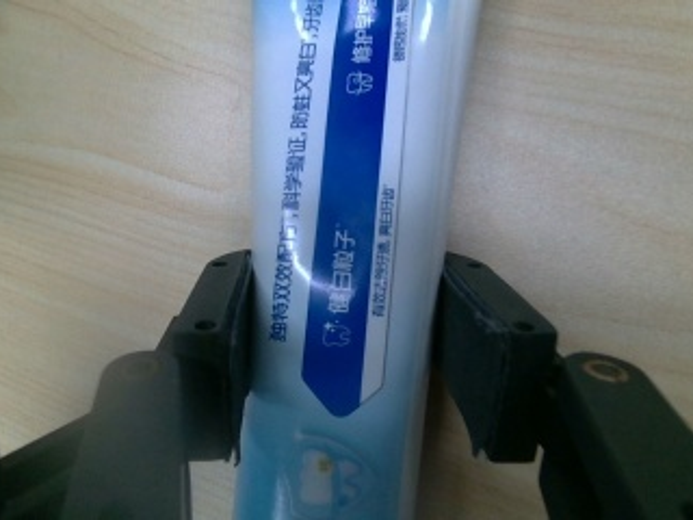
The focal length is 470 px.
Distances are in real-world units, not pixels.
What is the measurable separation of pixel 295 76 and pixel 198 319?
4.4cm

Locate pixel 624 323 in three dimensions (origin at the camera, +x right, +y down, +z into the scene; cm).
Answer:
(6.0, 1.4, 10.8)

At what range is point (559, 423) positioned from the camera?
0.231 ft

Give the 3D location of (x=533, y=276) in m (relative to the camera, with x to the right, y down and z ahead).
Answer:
(0.041, 0.004, 0.110)

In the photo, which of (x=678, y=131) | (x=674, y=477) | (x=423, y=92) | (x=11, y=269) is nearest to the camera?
(x=674, y=477)

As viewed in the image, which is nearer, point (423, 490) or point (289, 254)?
point (289, 254)

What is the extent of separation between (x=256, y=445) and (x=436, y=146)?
62 mm

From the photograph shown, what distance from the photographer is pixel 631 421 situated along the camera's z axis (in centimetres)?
6.1

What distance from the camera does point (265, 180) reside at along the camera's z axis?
84 millimetres

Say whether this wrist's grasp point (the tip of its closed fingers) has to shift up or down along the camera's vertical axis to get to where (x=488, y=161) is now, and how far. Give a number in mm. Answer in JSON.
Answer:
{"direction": "up", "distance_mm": 29}

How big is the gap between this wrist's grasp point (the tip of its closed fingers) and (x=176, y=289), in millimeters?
43

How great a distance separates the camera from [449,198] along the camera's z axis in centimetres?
8.9

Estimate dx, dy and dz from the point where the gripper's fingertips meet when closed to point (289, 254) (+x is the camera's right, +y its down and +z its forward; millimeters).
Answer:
(-8, -7, -30)

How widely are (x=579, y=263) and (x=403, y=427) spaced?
0.055m

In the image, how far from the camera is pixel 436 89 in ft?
0.265

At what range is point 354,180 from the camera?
80mm

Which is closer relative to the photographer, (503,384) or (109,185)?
(503,384)

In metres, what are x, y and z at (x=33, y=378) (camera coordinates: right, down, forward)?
(-0.091, 0.034, 0.127)

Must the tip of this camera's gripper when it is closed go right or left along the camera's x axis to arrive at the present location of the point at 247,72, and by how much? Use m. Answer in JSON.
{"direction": "left", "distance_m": 0.023}

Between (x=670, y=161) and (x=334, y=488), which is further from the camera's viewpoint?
(x=670, y=161)

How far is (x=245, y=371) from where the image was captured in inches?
3.18

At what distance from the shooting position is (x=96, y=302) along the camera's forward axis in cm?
12.4

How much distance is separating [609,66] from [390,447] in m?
0.092

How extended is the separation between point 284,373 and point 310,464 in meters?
0.017

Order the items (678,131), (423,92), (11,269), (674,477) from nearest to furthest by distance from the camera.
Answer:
(674,477), (423,92), (678,131), (11,269)

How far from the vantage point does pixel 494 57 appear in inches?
4.32

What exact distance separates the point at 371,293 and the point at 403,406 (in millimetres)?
21
